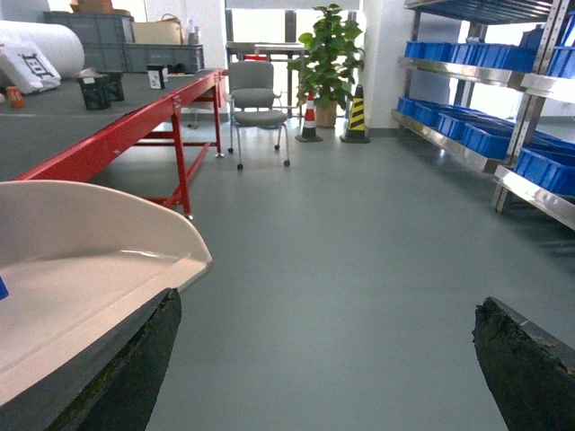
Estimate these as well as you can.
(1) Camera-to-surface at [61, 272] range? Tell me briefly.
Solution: 26.3 cm or so.
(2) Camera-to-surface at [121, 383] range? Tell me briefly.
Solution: 7.1 cm or so.
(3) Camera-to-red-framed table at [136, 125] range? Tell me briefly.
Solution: 148.2 cm or so.
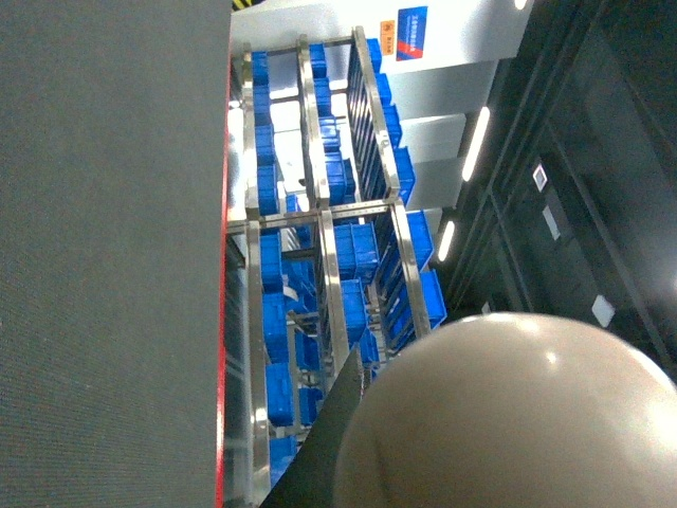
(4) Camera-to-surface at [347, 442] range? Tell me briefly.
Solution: 8.3 cm or so.
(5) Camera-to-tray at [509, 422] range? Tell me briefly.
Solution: 6.7 cm or so.
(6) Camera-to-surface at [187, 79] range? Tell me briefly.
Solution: 64.8 cm or so.
